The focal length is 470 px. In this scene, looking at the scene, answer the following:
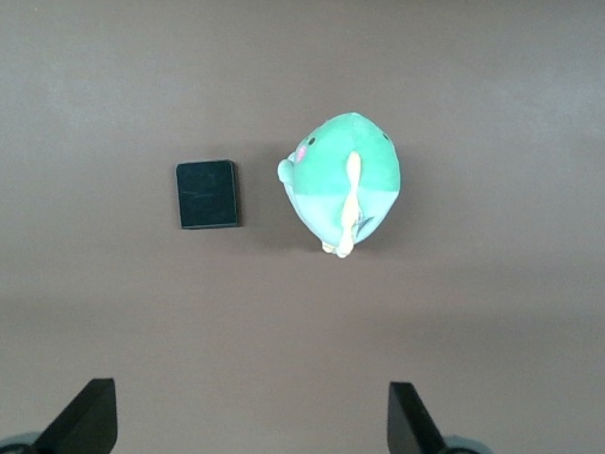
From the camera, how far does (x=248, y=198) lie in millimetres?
596

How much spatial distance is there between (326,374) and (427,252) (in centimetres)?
21.3

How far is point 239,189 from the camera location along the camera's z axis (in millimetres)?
594

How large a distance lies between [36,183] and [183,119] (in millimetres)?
212

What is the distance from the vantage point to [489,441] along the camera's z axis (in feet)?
2.137

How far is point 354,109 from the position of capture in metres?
0.581

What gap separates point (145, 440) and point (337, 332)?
1.025 ft

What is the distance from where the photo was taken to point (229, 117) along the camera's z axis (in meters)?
0.581

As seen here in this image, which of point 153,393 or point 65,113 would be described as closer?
point 65,113

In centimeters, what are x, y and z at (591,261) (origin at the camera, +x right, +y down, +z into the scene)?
(37.8, 4.5, 61.5)

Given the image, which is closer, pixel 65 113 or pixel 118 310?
pixel 65 113

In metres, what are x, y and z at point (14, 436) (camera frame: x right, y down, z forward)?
(-0.408, 0.298, 0.640)

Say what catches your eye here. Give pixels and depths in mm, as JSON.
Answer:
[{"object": "phone", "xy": [207, 194], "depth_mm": 576}]

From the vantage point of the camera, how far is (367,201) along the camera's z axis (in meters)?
0.418

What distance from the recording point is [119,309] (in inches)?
24.21

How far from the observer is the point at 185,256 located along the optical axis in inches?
23.87

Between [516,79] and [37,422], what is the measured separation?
31.07 inches
